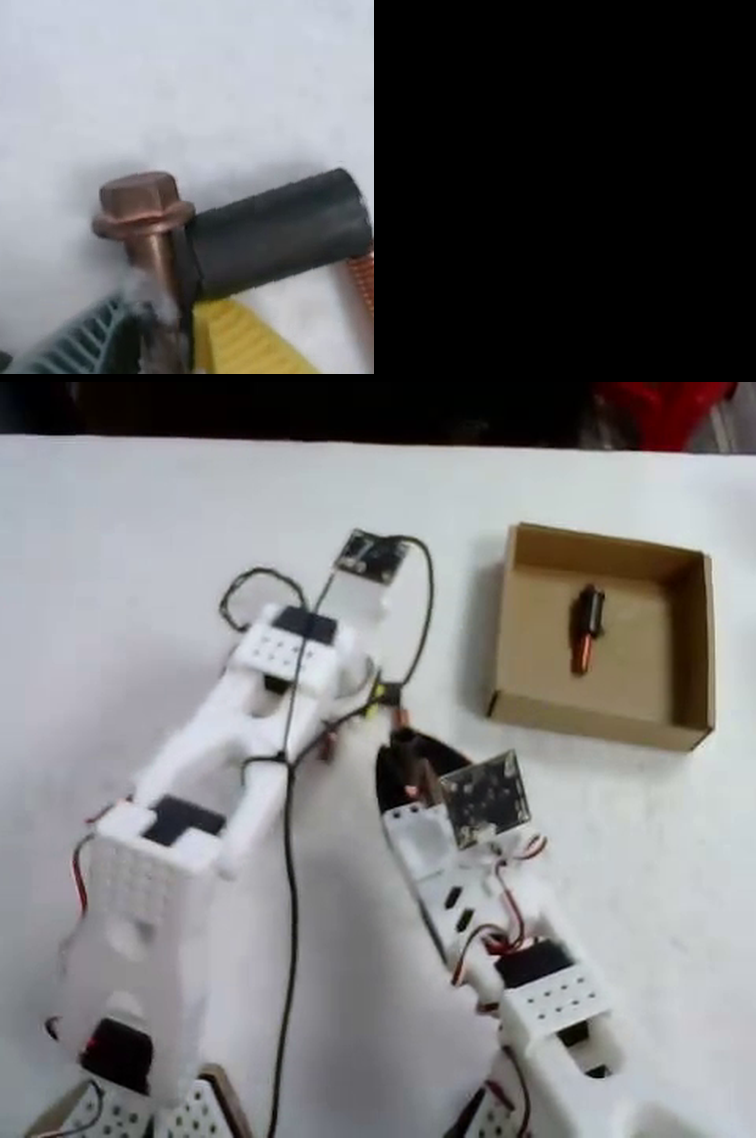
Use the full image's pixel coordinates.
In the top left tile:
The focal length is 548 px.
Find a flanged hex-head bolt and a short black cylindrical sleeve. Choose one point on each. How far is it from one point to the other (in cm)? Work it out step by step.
Flanged hex-head bolt: at (142, 207), depth ≈ 10.5 cm
Short black cylindrical sleeve: at (274, 230), depth ≈ 10.9 cm
Gap across the image ≈ 2.7 cm
Depth gap = 10.9 - 10.5 = 0.4 cm
Straight-line distance = sqrt(gap across the image^2 + depth gap^2) = sqrt(2.7^2 + 0.4^2) = 2.7 cm
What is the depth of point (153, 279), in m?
0.109
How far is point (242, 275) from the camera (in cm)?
10.9
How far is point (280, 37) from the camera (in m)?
0.122
